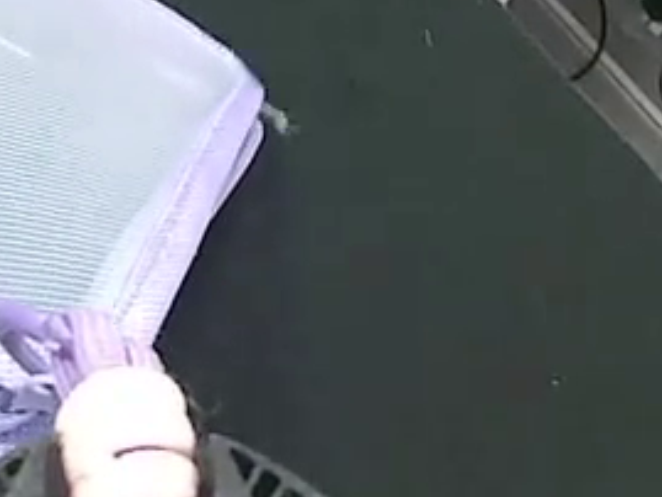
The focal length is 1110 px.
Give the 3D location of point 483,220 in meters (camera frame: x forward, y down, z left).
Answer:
(0.373, -0.009, -0.049)

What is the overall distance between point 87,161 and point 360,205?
9.8cm

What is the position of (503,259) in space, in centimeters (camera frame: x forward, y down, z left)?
(37.0, 0.4, -5.5)

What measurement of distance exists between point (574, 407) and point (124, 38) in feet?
0.590

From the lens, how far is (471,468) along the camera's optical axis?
33.4 centimetres

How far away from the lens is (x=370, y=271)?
346 millimetres

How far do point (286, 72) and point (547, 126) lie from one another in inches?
3.88

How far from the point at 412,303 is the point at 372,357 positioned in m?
0.024

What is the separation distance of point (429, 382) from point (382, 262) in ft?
0.131

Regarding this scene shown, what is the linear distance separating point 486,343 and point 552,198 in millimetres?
64

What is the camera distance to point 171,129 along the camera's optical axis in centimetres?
31.4

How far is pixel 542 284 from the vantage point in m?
0.373

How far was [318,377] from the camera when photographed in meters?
0.325

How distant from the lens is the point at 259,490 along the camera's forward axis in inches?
4.72

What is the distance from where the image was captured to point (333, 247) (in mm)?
344

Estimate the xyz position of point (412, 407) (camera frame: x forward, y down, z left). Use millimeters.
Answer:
(334, 47, -24)

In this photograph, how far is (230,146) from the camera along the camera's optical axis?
322mm

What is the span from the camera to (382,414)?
12.94 inches
